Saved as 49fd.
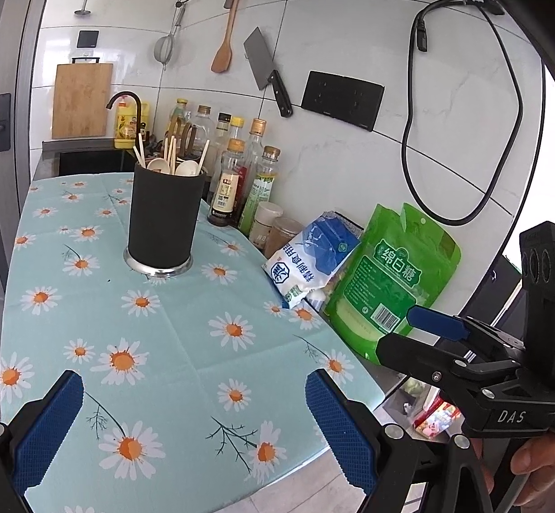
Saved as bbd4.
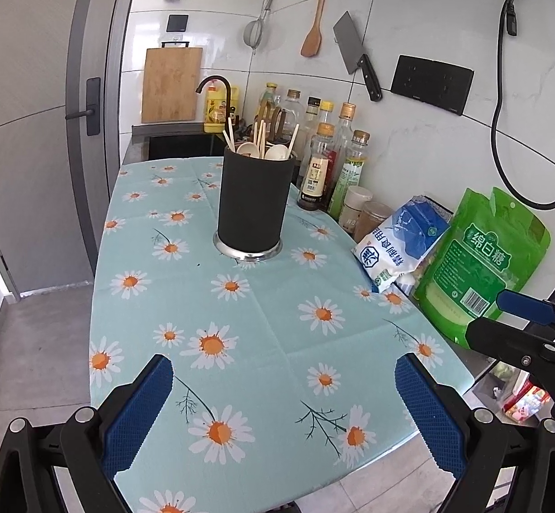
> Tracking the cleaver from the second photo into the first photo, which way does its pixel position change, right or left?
left
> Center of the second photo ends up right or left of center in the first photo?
left
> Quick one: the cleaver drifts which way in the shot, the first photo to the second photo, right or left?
right
